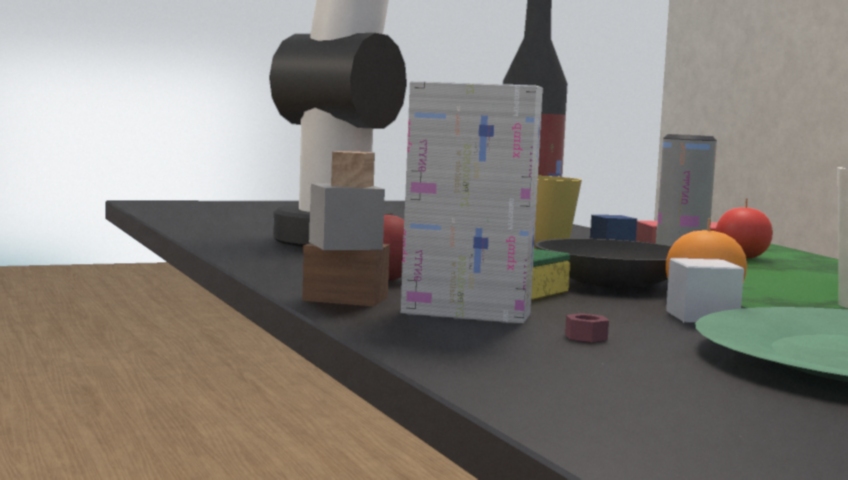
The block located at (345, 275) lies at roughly 0.78 m from the camera.
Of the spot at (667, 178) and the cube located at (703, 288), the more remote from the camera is the spot at (667, 178).
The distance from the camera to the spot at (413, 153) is 0.74 m.
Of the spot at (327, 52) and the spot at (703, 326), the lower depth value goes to the spot at (703, 326).
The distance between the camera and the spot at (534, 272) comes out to 0.83 m.
